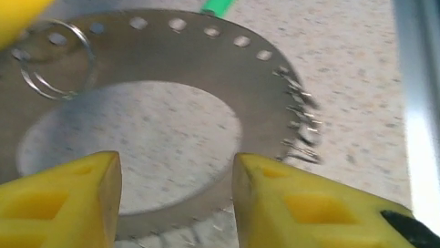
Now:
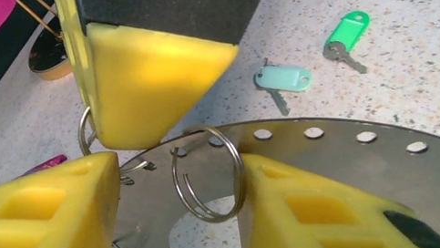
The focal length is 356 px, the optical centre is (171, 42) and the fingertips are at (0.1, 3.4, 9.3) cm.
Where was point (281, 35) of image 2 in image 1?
[161, 4]
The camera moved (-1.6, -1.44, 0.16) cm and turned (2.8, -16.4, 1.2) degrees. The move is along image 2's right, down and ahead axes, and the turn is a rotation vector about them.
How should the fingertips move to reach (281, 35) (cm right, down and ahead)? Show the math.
In image 1: (161, 4)
Lens distortion: small
Without the rotation = (161, 4) rotated by (-2.8, 16.4, -1.2) degrees = (264, 20)
Parallax in x = 264 − 281 = -17 px
Pixels from centre = 264 − 171 = 93 px
Depth = (focal length × move right − pixels from centre × move ahead) ÷ parallax = (356 × (-1.6) − 93 × 0.16) ÷ (-17) = (-569.6 − 14.88) ÷ (-17) = -584.48 ÷ (-17) = 34.4 cm
Right of the camera = (x − centre x) × depth ÷ focal length = (281 − 171) × 34.4 ÷ 356 = 10.6 cm
Down from the camera = (y − centre y) × depth ÷ focal length = (35 − 42) × 34.4 ÷ 356 = -0.7 cm
Offset = (right, down, depth) − fingertips = (10.6, -0.7, 34.4) − (0.1, 3.4, 9.3) = (10.5, -4.1, 25.1) cm
Between the fingers? no
